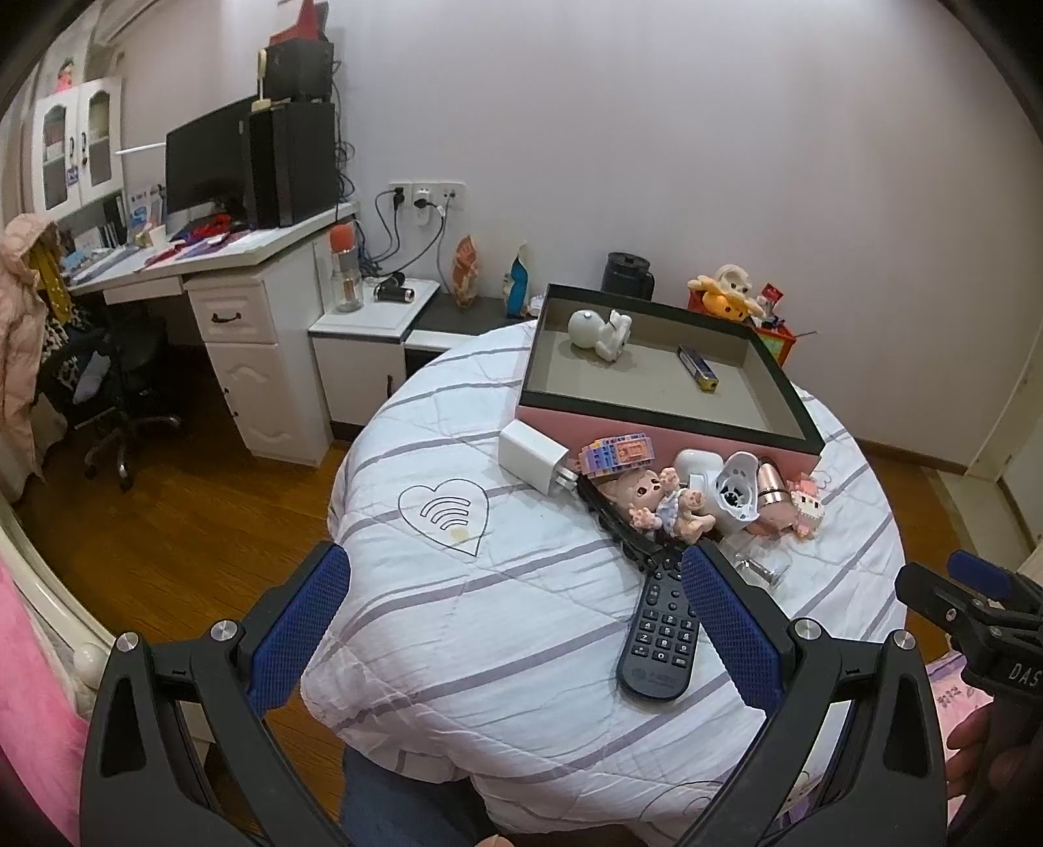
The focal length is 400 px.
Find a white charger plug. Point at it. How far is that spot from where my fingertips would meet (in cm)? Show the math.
Where the fingertips would meet: pixel (511, 532), depth: about 13.1 cm
White charger plug: pixel (532, 453), depth: about 29.0 cm
Forward = object depth - fingertip depth = 29.0 - 13.1 = 15.9 cm
Right of the fingertips: about 1.5 cm
Down from the fingertips: about -1.6 cm
Total distance = sqrt(forward^2 + right^2 + down^2) = sqrt(15.9^2 + 1.5^2 + (-1.6)^2) = 16.1 cm
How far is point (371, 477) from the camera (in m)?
0.297
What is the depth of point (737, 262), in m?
1.106
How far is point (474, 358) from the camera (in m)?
0.435
